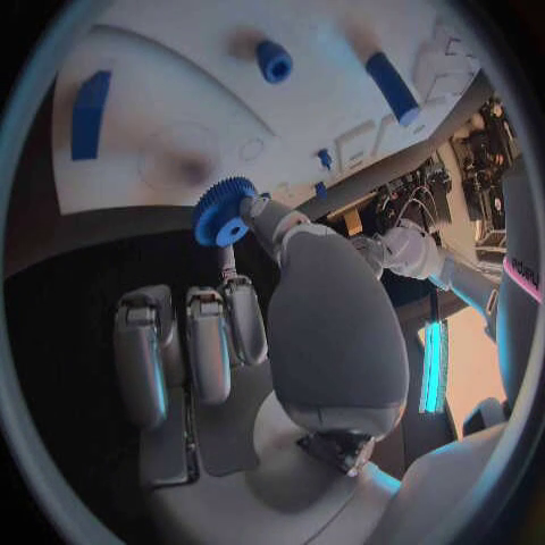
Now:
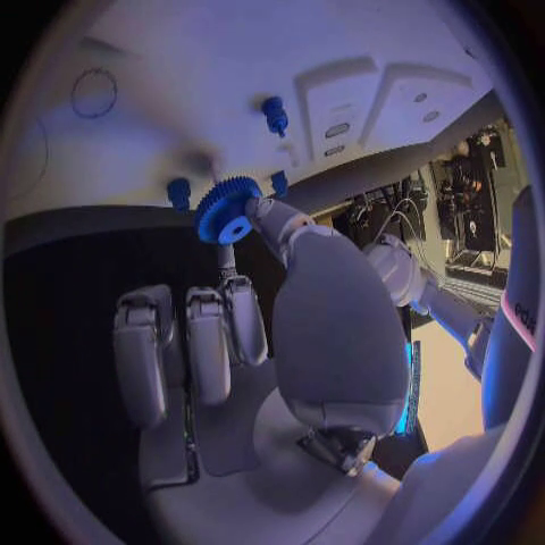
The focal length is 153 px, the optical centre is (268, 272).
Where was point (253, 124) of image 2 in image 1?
[311, 161]
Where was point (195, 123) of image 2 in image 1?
[285, 163]
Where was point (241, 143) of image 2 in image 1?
[303, 170]
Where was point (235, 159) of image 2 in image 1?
[297, 178]
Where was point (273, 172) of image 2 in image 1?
[315, 182]
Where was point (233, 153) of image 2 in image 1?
[297, 176]
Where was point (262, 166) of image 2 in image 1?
[311, 180]
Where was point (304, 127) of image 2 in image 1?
[337, 157]
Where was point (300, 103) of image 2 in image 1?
[336, 148]
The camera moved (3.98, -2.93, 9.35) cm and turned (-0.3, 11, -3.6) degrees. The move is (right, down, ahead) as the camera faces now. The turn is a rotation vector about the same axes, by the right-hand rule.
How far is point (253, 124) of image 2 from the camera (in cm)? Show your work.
In image 1: (311, 161)
Lens distortion: too large to triangulate
Depth by eye ≈ 9.1 cm
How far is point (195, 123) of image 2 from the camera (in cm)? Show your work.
In image 1: (285, 163)
Lens distortion: too large to triangulate
Depth by eye ≈ 7.1 cm
